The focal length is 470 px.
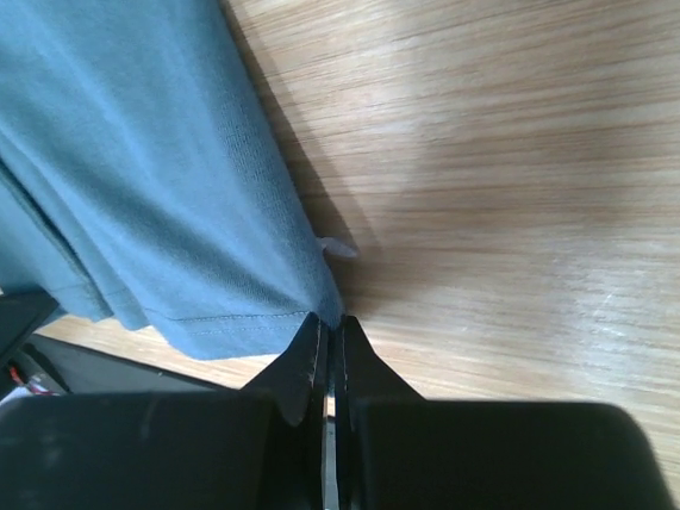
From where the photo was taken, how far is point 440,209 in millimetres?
112

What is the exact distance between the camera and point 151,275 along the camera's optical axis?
6.80 inches

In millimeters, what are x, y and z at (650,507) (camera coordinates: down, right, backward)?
(16, 20, -30)

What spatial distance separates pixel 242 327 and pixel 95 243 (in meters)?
0.069

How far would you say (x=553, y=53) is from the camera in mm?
79

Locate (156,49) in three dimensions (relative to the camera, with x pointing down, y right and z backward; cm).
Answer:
(-5.0, -4.4, -11.3)

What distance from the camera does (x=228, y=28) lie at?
107mm

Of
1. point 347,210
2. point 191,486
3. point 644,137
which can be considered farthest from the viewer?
point 347,210

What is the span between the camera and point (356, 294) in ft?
0.487

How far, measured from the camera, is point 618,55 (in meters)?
0.075

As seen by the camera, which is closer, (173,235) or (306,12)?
(306,12)

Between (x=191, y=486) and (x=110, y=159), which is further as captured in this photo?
(x=110, y=159)

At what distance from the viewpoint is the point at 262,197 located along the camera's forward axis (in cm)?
12.4

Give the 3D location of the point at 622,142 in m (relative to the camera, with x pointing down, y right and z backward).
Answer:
(-0.020, 0.051, -0.083)

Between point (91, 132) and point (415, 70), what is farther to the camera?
point (91, 132)

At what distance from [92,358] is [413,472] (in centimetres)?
36.8

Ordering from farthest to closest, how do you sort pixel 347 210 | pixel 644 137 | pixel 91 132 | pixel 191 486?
pixel 91 132 → pixel 347 210 → pixel 644 137 → pixel 191 486

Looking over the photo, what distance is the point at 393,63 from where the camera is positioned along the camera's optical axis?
94mm

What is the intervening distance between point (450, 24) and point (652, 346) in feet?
0.282

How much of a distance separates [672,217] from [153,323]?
0.185m

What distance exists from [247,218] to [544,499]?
0.373 ft

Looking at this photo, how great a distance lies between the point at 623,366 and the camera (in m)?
0.115

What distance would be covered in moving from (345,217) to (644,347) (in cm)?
8.0
